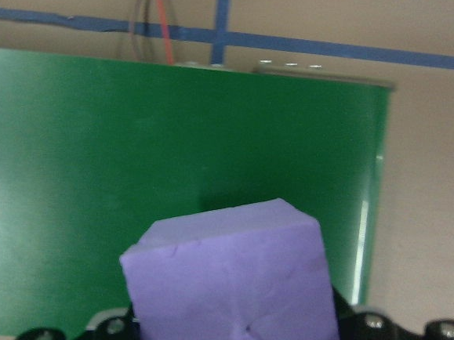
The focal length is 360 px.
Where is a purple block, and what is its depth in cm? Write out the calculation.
Location: (238, 273)
Edges: (132, 300), (326, 265)
Span in the image = √((326 - 132)² + (300 - 265)²) = 197 px
Actual span ≈ 6.4 cm
Distance = focal length × actual span / span in the image = 360 × 6.4 / 197 = 11.7 cm
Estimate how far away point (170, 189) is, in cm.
19.8
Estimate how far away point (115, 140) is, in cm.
19.7
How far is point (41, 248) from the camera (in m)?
0.194
